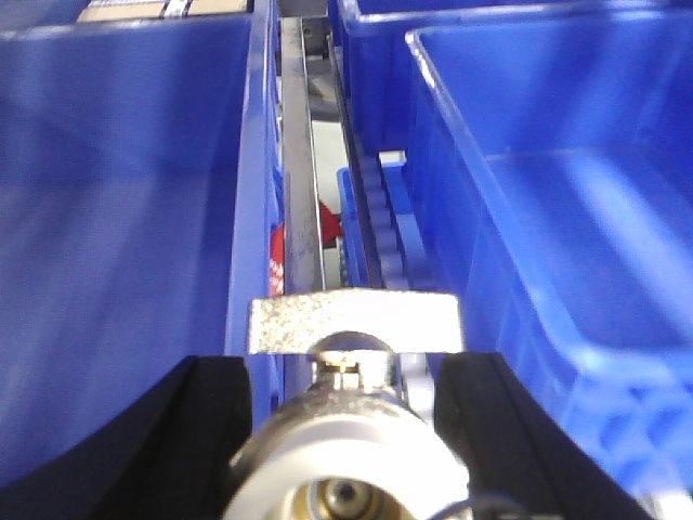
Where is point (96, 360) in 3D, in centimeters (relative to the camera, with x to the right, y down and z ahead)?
(-18.8, 9.9, 43.0)

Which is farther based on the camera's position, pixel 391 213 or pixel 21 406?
pixel 391 213

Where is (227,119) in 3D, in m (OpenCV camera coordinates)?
(-0.110, -0.121, 0.561)

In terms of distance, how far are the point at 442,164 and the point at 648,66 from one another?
12.44 inches

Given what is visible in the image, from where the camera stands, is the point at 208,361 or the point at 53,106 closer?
the point at 208,361

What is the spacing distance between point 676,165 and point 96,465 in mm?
691

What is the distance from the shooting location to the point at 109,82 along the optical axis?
1.741 ft

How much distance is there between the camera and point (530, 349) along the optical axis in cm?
27.3

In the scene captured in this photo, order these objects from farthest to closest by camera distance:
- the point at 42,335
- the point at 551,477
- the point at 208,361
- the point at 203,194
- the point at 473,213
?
the point at 203,194
the point at 42,335
the point at 473,213
the point at 208,361
the point at 551,477

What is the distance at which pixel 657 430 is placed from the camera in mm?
272

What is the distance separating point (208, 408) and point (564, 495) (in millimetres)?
57

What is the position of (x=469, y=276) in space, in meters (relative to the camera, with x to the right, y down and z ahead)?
(0.099, 0.030, 0.393)

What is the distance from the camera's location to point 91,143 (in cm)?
57.3

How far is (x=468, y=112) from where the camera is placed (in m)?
0.592

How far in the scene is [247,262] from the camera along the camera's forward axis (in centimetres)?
26.8

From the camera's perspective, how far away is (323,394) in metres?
0.105

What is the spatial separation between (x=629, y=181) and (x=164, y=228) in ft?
1.629

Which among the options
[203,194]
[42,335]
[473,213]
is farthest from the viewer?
[203,194]

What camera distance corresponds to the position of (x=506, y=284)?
0.996 feet

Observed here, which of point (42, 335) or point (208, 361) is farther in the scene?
point (42, 335)

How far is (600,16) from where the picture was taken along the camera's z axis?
547 mm

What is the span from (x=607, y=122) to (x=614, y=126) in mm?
10
